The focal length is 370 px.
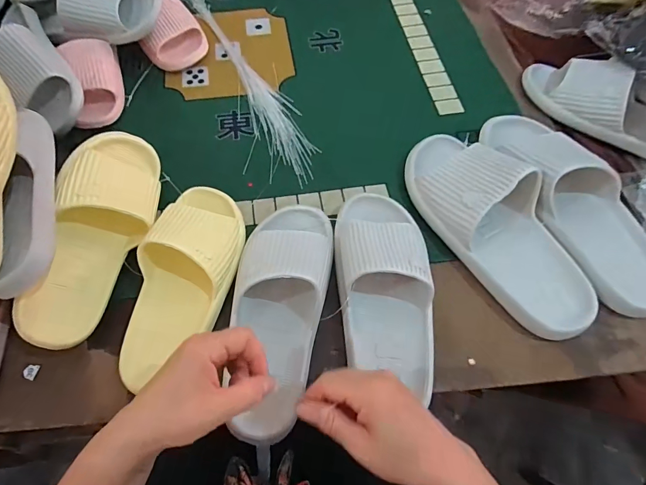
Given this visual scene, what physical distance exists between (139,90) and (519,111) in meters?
0.591

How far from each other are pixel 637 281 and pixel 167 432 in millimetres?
517

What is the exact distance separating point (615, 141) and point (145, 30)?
0.713 meters

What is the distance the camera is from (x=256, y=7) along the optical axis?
712 mm

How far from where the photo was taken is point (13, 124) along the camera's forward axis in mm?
309

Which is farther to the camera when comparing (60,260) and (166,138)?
(166,138)

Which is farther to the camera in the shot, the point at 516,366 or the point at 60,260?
the point at 516,366

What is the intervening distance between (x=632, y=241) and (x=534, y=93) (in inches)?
10.39

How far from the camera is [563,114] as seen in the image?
1.910 feet

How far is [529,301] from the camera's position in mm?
430

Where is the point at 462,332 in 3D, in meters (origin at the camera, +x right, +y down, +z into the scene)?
(0.153, 0.102, 0.430)

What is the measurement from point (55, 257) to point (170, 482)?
28.1 cm

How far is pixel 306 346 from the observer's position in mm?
386

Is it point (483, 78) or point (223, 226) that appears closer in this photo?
point (223, 226)

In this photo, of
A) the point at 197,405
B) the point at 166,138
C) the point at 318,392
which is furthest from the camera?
the point at 166,138

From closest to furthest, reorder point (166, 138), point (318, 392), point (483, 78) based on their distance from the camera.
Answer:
point (318, 392)
point (166, 138)
point (483, 78)

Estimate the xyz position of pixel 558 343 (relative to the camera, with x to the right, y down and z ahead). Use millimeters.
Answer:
(248, 109, 421)

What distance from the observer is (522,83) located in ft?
2.047

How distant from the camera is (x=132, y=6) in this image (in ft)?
1.821

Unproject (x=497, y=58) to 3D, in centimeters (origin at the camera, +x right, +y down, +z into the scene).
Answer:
(28.4, -30.3, 65.4)

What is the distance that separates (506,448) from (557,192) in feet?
2.042

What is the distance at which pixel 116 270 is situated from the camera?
1.327 ft

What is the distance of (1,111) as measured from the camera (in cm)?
30.0
